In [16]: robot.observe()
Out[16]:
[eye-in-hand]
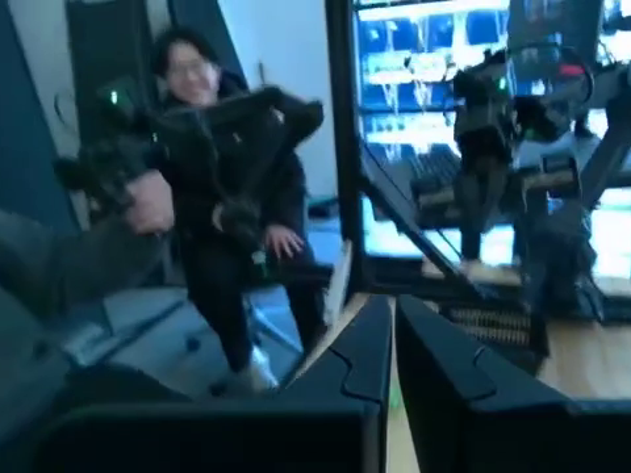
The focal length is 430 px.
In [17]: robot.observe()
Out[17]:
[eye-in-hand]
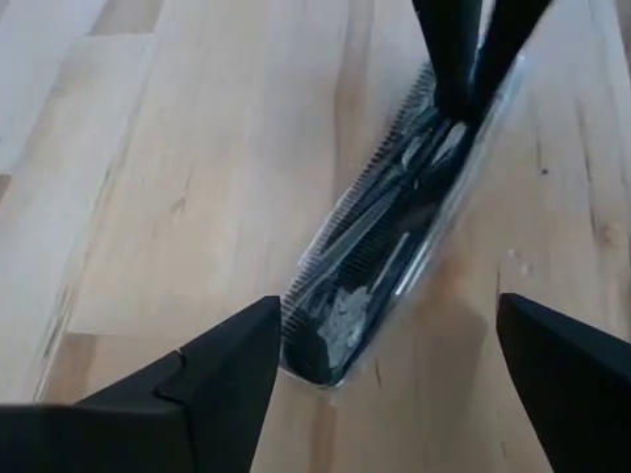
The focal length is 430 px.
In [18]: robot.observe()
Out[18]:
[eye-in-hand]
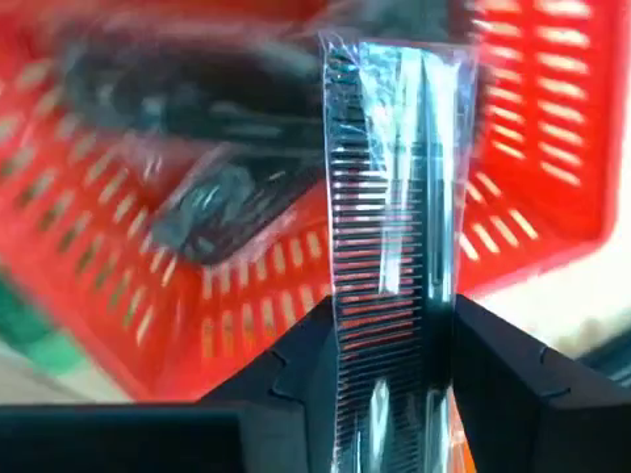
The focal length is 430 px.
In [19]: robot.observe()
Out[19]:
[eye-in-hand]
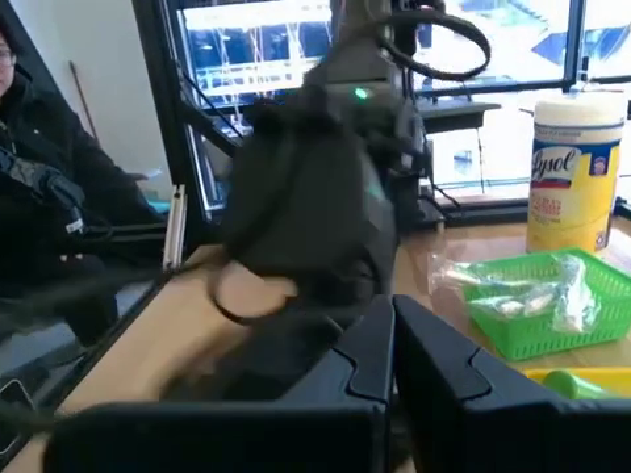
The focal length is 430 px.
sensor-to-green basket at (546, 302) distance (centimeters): 34.3
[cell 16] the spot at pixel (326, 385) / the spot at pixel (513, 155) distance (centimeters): 46.2
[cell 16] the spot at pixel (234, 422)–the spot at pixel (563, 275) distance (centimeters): 73.2
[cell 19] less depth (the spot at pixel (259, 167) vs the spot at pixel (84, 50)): spot at pixel (259, 167)
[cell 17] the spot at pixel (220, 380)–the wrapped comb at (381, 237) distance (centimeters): 6.7
